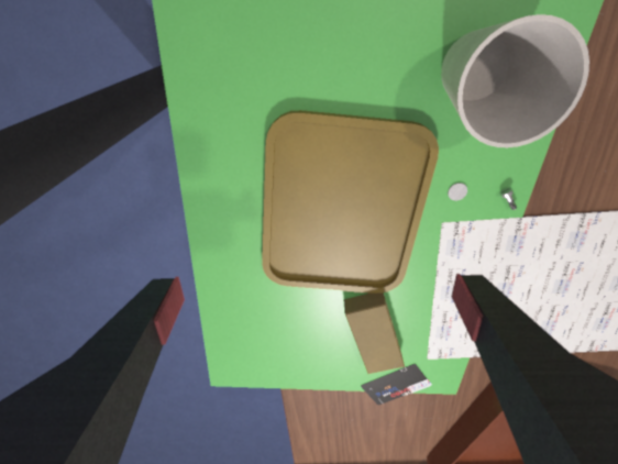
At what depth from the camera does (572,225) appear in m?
0.394

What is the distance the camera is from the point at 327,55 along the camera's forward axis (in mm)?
314

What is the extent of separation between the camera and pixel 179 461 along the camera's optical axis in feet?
6.987

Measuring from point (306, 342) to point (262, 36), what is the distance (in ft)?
1.163

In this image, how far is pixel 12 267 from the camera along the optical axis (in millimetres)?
1438

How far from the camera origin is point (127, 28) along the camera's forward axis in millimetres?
1012

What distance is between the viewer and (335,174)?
0.365 metres

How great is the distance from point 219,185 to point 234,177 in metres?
0.018

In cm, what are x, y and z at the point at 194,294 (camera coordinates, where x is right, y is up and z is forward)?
(-45.1, -24.4, 149.1)

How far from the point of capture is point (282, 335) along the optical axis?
19.09 inches

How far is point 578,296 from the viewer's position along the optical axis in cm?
44.3

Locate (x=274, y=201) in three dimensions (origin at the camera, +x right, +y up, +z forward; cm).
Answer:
(-3.5, 3.1, 38.2)

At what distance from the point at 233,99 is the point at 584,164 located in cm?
33.6

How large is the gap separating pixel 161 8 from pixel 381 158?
221 millimetres
